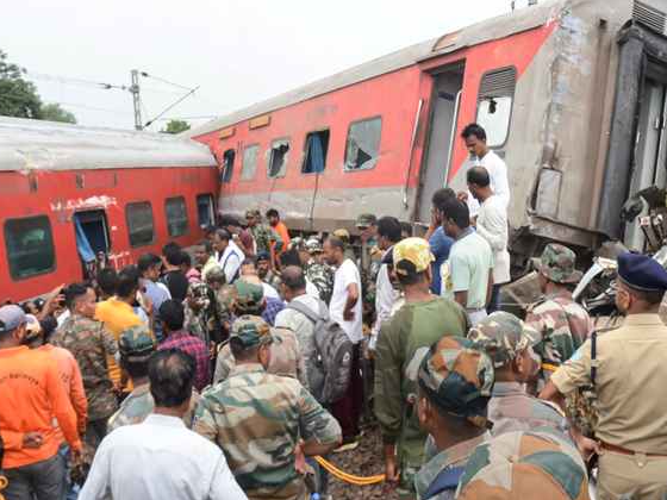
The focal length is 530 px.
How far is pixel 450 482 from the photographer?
1.48 metres

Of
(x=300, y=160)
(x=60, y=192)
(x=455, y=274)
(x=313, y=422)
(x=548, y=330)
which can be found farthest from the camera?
(x=300, y=160)

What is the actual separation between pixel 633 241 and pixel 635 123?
135 centimetres

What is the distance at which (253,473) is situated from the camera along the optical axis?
2.28 metres

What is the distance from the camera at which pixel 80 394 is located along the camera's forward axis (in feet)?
11.7

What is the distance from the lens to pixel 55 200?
754cm

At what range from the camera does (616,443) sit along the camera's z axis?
232 centimetres

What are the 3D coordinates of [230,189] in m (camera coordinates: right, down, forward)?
(-2.38, -1.39, 12.20)

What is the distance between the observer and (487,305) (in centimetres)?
457

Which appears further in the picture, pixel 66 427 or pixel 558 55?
pixel 558 55

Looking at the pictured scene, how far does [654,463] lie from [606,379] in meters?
0.40

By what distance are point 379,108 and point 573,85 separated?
2.90 metres

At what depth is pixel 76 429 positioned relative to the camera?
353 centimetres

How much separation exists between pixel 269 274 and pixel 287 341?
3048 mm

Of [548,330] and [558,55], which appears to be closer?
[548,330]

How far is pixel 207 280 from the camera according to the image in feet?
17.6

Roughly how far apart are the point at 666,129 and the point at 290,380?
586 centimetres

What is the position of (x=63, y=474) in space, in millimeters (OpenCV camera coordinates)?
(-1774, 1476, 3451)

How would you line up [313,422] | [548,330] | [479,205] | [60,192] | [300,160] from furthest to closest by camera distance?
[300,160] > [60,192] > [479,205] > [548,330] > [313,422]

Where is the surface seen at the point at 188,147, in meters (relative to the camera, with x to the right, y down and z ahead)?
(-3.26, -2.32, 11.85)

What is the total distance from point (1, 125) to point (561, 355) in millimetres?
8403

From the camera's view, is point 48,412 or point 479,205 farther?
point 479,205

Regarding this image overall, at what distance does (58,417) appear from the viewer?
130 inches
